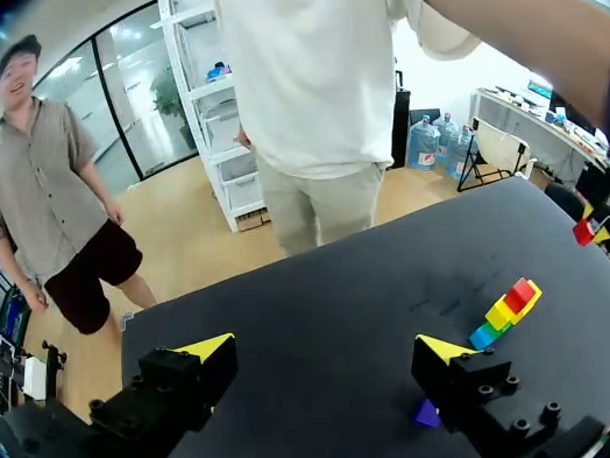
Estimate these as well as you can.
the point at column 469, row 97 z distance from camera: 188 centimeters
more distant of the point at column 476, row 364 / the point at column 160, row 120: the point at column 160, row 120
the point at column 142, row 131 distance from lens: 231 centimeters
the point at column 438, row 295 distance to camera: 34 centimeters
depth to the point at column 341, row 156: 49 centimeters
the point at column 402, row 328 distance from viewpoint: 32 centimeters
